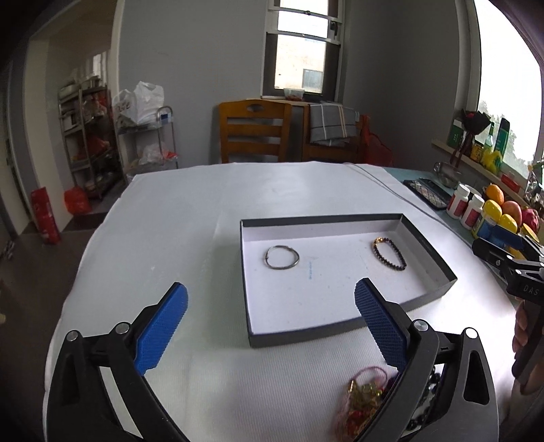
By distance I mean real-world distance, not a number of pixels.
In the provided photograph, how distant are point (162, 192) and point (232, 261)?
27.4cm

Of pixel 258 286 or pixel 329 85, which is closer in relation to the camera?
pixel 258 286

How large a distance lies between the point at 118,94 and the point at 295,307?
4.544 feet

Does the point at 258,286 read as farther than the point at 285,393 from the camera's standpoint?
Yes

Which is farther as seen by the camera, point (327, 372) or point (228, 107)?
point (228, 107)

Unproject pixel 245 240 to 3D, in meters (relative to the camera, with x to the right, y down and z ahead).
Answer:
(-0.040, 0.023, 0.310)

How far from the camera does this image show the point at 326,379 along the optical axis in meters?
0.159

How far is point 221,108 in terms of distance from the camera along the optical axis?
1.044m

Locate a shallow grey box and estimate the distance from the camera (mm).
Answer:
[431, 249], 263 mm

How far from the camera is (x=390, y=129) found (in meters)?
1.129

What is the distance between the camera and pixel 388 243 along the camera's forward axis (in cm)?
32.4

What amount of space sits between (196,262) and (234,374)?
16.2 cm

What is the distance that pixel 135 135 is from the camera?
970mm

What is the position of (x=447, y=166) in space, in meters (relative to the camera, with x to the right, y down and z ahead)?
(0.707, -0.234, 0.600)

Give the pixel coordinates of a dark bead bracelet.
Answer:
[389,254]

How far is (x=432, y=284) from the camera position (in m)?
0.250

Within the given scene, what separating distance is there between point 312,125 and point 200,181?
858mm

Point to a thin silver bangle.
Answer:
[282, 257]

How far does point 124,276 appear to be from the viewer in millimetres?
238

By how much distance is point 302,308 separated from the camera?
22.6 cm
